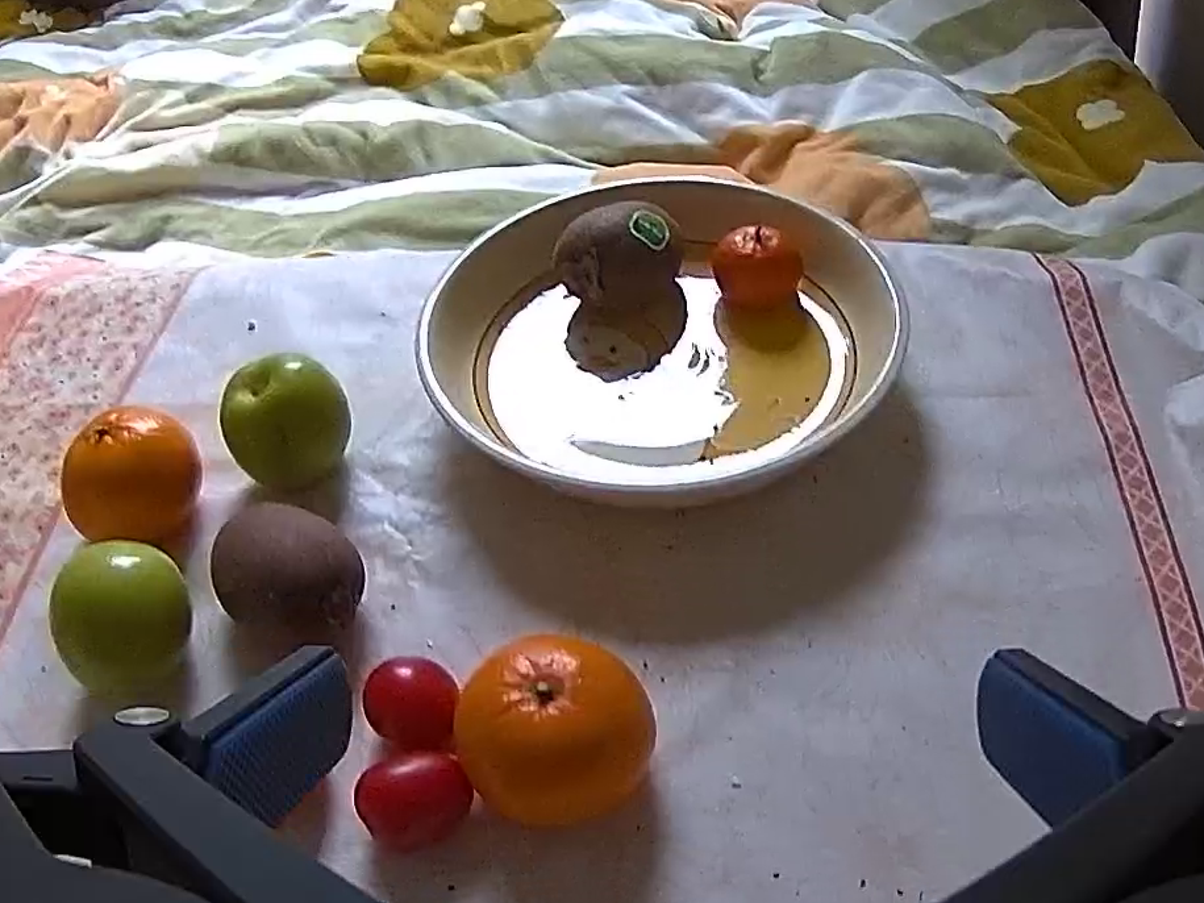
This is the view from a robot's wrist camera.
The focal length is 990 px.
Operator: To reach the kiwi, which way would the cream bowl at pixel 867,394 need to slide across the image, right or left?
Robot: Left.
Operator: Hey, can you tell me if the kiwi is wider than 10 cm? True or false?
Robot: False.
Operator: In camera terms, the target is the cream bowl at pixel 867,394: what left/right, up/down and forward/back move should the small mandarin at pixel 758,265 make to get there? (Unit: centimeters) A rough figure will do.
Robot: Right by 3 cm, down by 6 cm, back by 7 cm.
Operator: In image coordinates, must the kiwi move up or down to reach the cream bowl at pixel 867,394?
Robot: Down.
